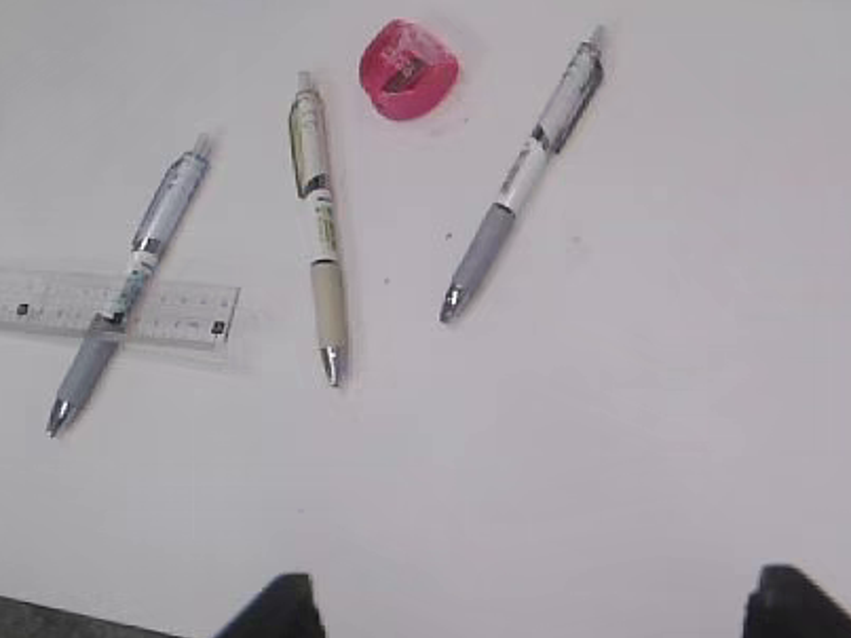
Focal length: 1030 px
**Does the left side of the frame lie nearer to the ruler at (186, 315) than the right side does?
a) no
b) yes**
b

**For a person standing where the camera is and facing the same way, which hand, right or left, is nearer to the ruler at (186, 315)?
a) right
b) left**
b

